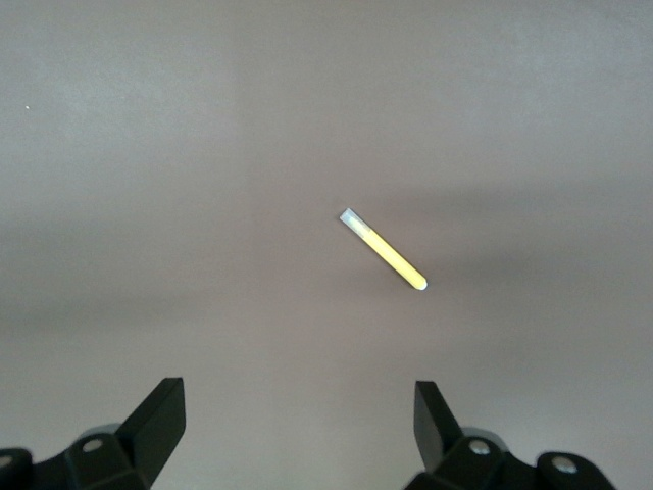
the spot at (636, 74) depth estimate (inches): 17
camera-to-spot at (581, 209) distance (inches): 18
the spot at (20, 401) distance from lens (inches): 20
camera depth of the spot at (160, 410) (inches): 5
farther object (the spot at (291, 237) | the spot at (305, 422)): spot at (305, 422)
